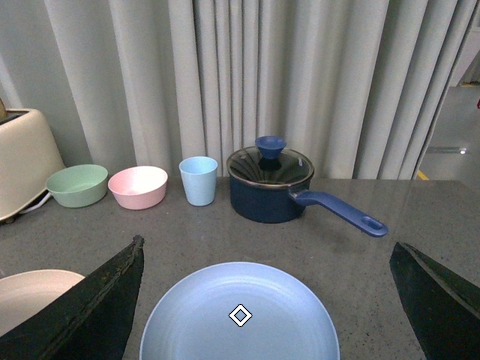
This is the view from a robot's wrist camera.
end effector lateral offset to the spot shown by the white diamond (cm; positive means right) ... -0.9
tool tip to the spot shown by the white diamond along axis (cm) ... 17.2
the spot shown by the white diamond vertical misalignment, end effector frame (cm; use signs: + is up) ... -27.1
